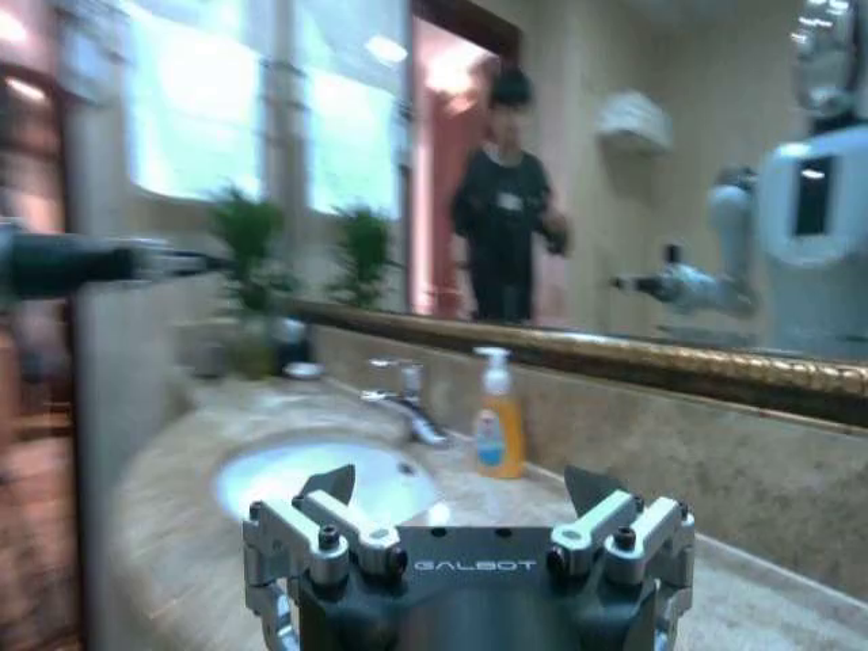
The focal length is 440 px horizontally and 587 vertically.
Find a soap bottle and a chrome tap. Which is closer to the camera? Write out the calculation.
Soap bottle: at (498, 437), depth ≈ 72.2 cm
Chrome tap: at (423, 423), depth ≈ 87.2 cm
Depths: 72.2 < 87.2
Answer: soap bottle
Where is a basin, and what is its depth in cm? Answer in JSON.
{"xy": [396, 488], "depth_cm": 72.3}
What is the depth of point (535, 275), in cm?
198.1
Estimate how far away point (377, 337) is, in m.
1.218
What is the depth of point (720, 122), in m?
2.338
